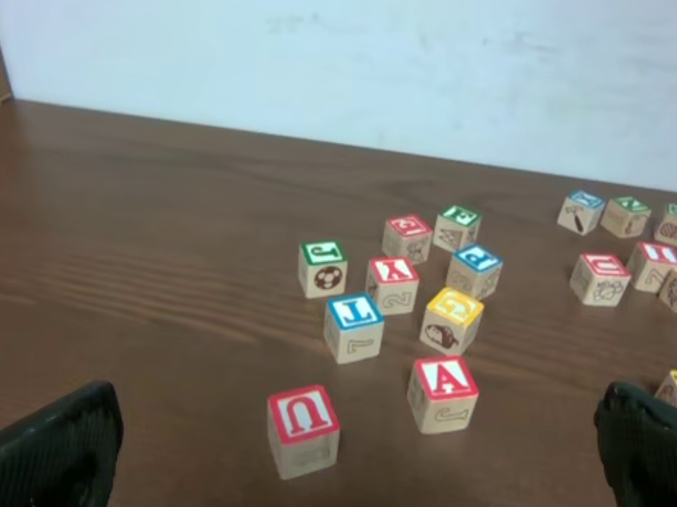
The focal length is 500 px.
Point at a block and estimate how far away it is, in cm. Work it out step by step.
Position in the image: (302, 422)
Endpoints: (293, 389), (313, 471)
Size in the image = √((313 - 293)² + (471 - 389)²) = 84 px
Actual size ≈ 4.2 cm
Distance from the camera = focal length · actual size / size in the image = 500 · 4.2 / 84 = 25.0 cm
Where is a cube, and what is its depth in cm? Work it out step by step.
Position in the image: (354, 317)
Endpoints: (353, 294), (353, 361)
Size in the image = 361 - 294 = 67 px
Actual size ≈ 4.3 cm
Distance from the camera = focal length · actual size / size in the image = 500 · 4.3 / 67 = 32.1 cm
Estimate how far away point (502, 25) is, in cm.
52.6
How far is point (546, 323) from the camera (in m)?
0.372
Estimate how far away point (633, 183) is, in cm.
59.8
